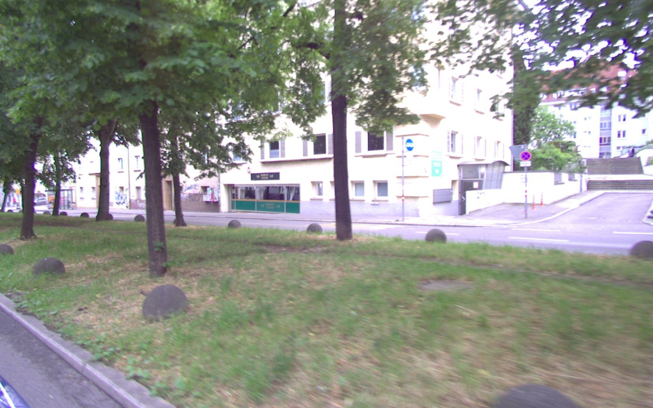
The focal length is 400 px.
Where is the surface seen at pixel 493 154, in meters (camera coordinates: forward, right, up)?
(28.05, 11.77, 3.41)

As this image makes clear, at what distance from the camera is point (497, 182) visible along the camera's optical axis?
24683 mm

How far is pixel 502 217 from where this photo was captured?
60.5 ft

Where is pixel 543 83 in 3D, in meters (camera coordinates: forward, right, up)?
(5.92, 3.22, 1.74)

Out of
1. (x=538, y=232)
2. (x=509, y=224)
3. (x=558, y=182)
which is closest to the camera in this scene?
(x=538, y=232)

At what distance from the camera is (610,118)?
7628cm

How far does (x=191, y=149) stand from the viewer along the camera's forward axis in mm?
9509

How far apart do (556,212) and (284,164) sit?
50.6 feet

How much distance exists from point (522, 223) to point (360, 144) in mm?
9018

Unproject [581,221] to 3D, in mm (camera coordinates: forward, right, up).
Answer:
(15801, 9977, -670)

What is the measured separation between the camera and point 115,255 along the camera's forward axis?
8.31 metres

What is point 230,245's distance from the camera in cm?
883

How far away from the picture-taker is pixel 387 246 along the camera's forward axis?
26.7 feet

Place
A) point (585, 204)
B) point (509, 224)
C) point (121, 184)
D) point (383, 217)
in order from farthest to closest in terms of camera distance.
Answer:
point (121, 184) → point (585, 204) → point (383, 217) → point (509, 224)

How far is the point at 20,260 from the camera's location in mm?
8311

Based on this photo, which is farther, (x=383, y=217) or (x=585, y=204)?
(x=585, y=204)

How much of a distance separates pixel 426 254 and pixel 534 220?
1212 cm

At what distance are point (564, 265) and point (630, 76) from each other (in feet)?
9.78

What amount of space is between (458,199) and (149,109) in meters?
20.8

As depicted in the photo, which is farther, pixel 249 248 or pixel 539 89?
pixel 249 248

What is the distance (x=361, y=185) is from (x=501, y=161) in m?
13.3

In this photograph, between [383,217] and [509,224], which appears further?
[383,217]

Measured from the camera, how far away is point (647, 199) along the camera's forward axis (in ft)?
81.1
